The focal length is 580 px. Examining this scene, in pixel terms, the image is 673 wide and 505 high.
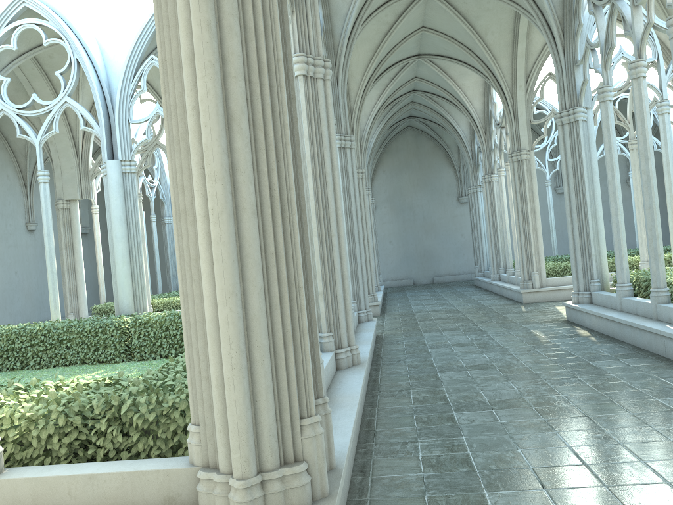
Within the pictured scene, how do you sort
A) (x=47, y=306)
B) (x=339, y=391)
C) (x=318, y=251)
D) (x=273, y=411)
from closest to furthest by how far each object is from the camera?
1. (x=273, y=411)
2. (x=339, y=391)
3. (x=318, y=251)
4. (x=47, y=306)

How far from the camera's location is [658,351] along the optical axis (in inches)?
301

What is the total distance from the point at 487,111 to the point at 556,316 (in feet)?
32.1

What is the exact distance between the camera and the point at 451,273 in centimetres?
2850

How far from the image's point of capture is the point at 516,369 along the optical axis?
7.60m

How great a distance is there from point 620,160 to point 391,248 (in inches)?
459

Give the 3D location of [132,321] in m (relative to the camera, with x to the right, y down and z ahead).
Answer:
(-3.85, 1.31, 11.00)

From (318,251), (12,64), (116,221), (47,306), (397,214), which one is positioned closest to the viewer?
(318,251)

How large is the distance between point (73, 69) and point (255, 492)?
1160 cm

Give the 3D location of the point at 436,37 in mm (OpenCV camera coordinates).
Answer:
(2819, -6093, 16498)

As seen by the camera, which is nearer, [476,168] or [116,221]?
[116,221]

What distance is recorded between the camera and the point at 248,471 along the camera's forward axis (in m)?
2.95

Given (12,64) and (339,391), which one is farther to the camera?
(12,64)

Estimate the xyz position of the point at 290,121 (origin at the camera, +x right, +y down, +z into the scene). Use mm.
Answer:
(-287, -813, 3614)

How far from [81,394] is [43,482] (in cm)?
73

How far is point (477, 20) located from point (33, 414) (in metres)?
14.0

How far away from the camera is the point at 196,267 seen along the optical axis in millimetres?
3170

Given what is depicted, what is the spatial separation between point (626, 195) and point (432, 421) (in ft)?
85.1

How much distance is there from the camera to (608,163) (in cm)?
960

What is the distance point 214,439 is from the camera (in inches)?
124

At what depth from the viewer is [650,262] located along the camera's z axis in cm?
834

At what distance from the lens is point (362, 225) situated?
16.1 meters

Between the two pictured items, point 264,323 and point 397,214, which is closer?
point 264,323
